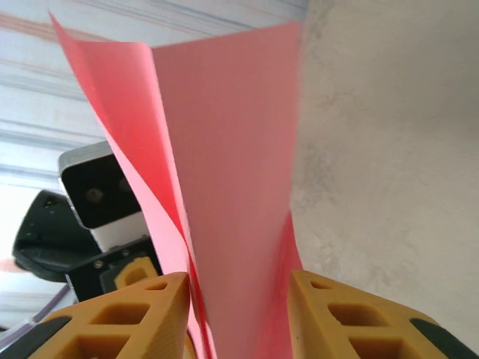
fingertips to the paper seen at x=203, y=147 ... 4.7 cm
